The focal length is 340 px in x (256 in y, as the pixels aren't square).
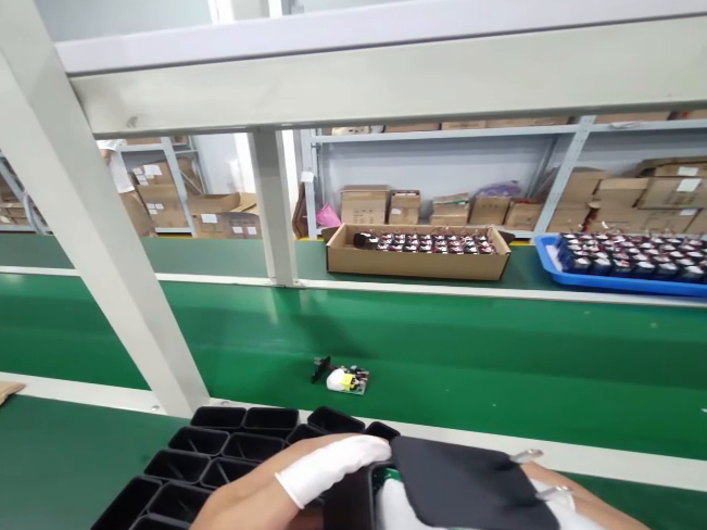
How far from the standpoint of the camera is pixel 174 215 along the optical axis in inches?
130.94

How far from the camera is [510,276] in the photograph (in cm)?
83.0

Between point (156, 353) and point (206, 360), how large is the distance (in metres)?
0.221

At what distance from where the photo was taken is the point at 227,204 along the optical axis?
10.848ft

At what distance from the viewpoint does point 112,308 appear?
0.273 metres

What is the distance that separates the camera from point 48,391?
15.76 inches

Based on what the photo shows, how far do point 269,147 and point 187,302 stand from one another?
0.441 metres

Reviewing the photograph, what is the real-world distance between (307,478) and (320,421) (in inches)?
9.09

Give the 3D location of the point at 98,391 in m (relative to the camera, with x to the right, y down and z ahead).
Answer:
(-0.354, 0.231, 0.403)

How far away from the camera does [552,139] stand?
311.3cm

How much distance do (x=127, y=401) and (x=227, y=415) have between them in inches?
7.17

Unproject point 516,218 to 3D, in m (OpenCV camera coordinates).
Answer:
(1.381, -0.500, 3.260)

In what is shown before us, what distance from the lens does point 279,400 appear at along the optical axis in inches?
16.30

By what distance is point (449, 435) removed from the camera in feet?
1.037

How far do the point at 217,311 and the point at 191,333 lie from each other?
9.6 cm

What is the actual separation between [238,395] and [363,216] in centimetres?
295.9

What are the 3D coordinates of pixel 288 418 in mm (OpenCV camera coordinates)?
(-69, 217, 329)

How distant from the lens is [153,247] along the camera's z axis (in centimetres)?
218.7
